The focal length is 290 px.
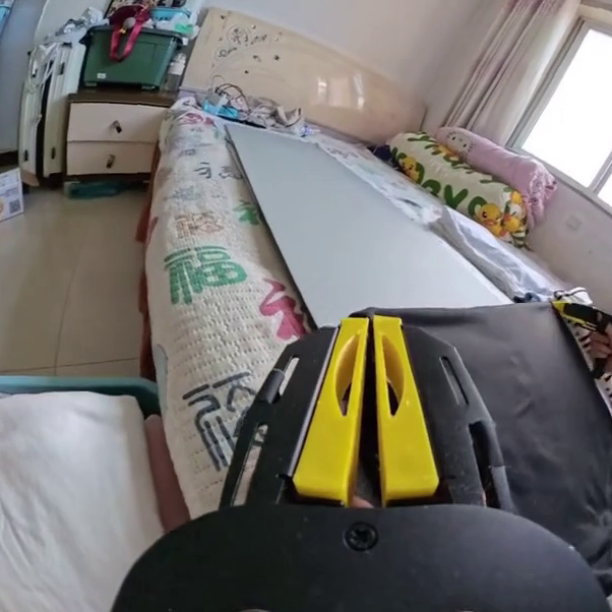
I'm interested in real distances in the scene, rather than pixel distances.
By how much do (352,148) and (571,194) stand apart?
1.61 meters

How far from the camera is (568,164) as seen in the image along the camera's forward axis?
1447 millimetres

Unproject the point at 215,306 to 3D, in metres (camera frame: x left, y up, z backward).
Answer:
(0.102, 0.000, -0.315)

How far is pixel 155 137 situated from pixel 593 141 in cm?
299.7

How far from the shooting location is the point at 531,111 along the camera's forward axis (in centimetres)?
158.7

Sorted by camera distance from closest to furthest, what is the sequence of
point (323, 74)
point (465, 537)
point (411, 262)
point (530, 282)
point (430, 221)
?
point (465, 537) → point (411, 262) → point (530, 282) → point (430, 221) → point (323, 74)

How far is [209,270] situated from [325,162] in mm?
918

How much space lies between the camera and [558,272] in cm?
147.0

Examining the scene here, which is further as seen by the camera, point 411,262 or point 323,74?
point 323,74

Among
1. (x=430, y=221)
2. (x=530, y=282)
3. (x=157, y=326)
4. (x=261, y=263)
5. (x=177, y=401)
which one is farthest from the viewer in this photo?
(x=430, y=221)

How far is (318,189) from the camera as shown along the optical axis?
732mm

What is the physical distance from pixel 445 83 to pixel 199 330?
9.997 feet

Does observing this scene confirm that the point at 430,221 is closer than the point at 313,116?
Yes

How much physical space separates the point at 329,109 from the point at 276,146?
4.679ft

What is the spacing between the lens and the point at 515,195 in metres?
1.29

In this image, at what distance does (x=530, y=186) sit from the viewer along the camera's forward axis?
1.25m

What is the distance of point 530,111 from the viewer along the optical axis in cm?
159.4

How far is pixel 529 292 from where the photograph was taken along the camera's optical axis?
648 millimetres

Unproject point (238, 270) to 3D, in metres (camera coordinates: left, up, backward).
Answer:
(0.089, 0.045, -0.373)

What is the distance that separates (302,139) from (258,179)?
1.01 meters

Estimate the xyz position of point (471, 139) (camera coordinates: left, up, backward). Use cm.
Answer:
(-107.6, 117.0, -154.0)

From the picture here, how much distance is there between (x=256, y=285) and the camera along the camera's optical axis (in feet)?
1.18
